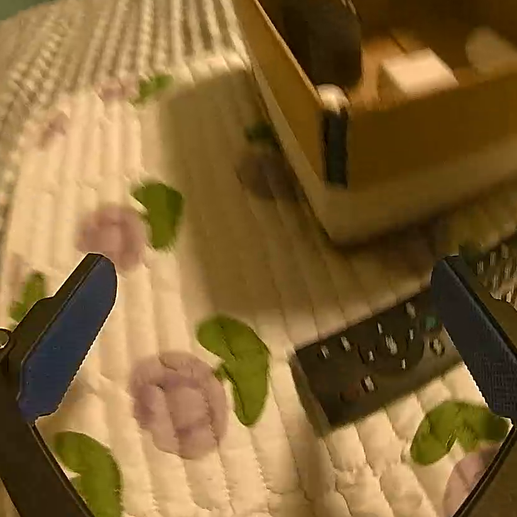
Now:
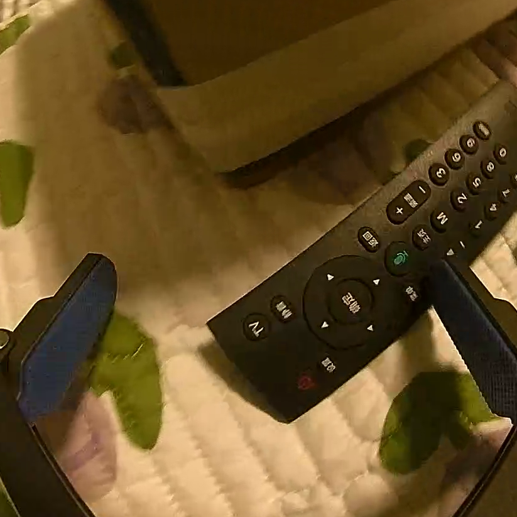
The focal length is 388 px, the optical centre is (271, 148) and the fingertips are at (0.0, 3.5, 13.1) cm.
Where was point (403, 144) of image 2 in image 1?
[460, 243]
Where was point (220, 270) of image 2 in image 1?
[320, 310]
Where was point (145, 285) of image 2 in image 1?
[267, 312]
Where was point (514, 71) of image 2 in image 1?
out of view
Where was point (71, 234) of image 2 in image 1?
[212, 267]
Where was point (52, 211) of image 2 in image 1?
[196, 246]
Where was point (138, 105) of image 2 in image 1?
[269, 177]
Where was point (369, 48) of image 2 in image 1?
[458, 178]
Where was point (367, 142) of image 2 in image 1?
[435, 238]
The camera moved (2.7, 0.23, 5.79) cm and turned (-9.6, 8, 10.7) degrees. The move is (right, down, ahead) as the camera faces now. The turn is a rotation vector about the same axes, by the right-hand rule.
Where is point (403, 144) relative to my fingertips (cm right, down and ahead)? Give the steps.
Same point in image 1: (460, 243)
Lens distortion: too large to triangulate
Depth by eye ~ 14.5 cm
Right of the camera ~ 5.2 cm
Down from the camera ~ -0.2 cm
From the fingertips = (right, down, depth) - fingertips = (5.2, -0.2, 14.5) - (0.0, 3.5, 13.1) = (5.2, -3.7, 1.4) cm
If I closed now, would that point be between the fingertips? no
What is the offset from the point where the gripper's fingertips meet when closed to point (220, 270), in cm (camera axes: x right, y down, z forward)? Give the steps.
Same point in image 1: (320, 310)
Lens distortion: too large to triangulate
Depth by eye ~ 12.2 cm
Right of the camera ~ -1.7 cm
Down from the camera ~ 4.0 cm
From the fingertips = (right, down, depth) - fingertips = (-1.7, 4.0, 12.2) - (0.0, 3.5, 13.1) = (-1.7, 0.5, -0.9) cm
If I closed now, would that point be between the fingertips? yes
